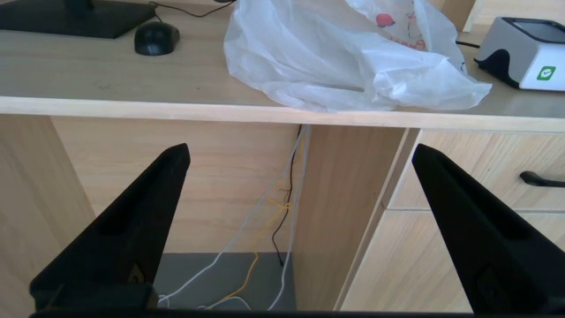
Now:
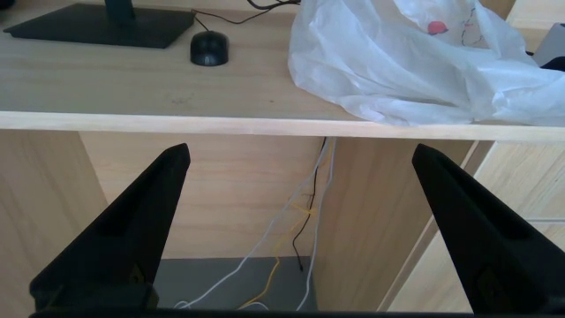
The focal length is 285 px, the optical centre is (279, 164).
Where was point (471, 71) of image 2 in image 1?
[360, 54]
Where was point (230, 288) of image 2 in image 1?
[209, 282]
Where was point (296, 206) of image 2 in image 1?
[273, 201]
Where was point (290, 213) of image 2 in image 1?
[267, 208]
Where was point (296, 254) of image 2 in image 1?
[275, 250]
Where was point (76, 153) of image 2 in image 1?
[50, 144]
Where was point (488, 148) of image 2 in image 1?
[416, 136]
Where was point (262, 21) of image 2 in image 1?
[220, 15]
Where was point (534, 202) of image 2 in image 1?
hidden
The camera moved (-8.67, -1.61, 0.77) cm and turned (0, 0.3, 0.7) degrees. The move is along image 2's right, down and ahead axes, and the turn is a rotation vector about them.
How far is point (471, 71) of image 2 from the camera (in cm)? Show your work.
Match in image 1: (360, 54)
Lens distortion: small
With the camera's turn undone = (360, 54) rotated by (0, -0.3, -0.7) degrees = (357, 53)
Shift in x = 357 - 471 = -114 px
Pixels from centre = 357 - 279 = 78 px
Depth = (focal length × move right - pixels from centre × move ahead) / shift = (285 × (-8.67) - 78 × 0.77) / (-114) = (-2470.95 - 60.06) / (-114) = -2531.01 / (-114) = 22.2 cm
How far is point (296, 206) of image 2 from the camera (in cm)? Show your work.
Match in image 1: (273, 201)
Lens distortion: small
With the camera's turn undone = (273, 201) rotated by (0, -0.3, -0.7) degrees = (272, 201)
Shift in x = 272 - 296 = -24 px
Pixels from centre = 272 - 279 = -7 px
Depth = (focal length × move right - pixels from centre × move ahead) / shift = (285 × (-8.67) - (-7) × 0.77) / (-24) = (-2470.95 - (-5.39)) / (-24) = -2465.56 / (-24) = 102.7 cm
